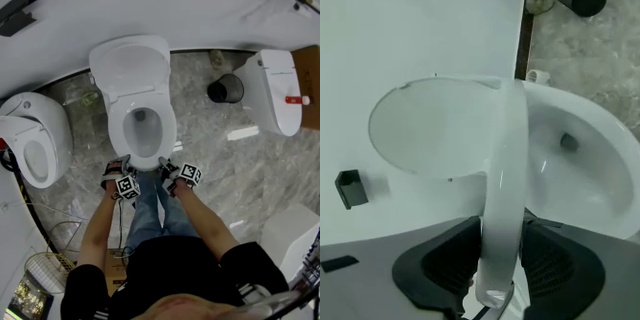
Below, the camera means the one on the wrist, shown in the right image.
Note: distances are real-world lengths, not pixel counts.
Pixel (549, 95) from pixel (515, 47), distance? Answer: ~28.2 inches
Is pixel (614, 41) at less than 9.6 inches from the camera? Answer: No
Checking: how far is pixel (545, 33) from my camera right now? Answer: Maybe 24.1 inches.
How long would a straight line from pixel (545, 33) to pixel (429, 93) be? Answer: Roughly 31.3 inches in a straight line.
Which of these is closer to the viewer: pixel (515, 47) or pixel (429, 93)? Answer: Looks like pixel (429, 93).
